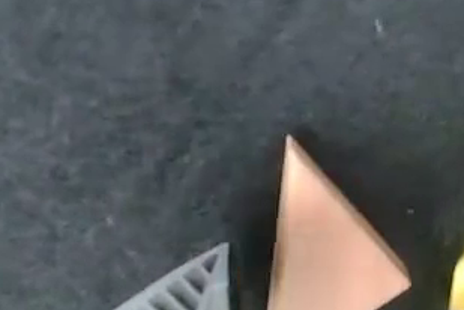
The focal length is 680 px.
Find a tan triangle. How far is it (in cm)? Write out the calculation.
Position in the image: (319, 262)
Edges: (273, 258), (407, 273)
Size in pixels = √((407 − 273)² + (273 − 258)²) = 135 px
True size ≈ 2.5 cm
Distance = focal length × true size ÷ size in pixels = 680 × 2.5 ÷ 135 = 12.6 cm
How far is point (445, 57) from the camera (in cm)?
11.2
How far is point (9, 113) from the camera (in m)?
0.115
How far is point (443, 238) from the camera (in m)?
0.126
